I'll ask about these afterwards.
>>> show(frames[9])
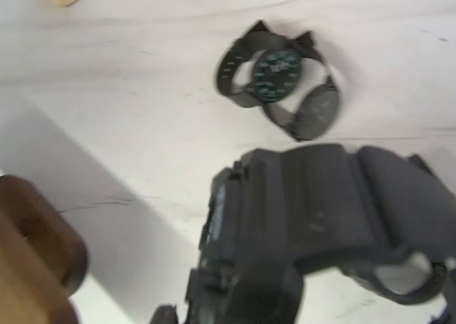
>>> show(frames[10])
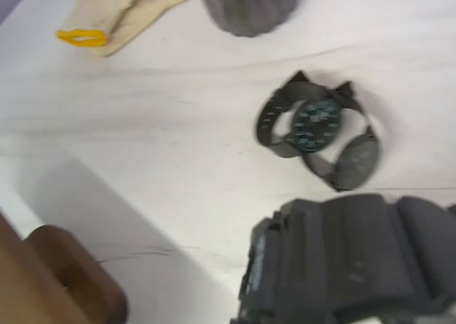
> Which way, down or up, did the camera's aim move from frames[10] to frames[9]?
Down
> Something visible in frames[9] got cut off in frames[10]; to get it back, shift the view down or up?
Down
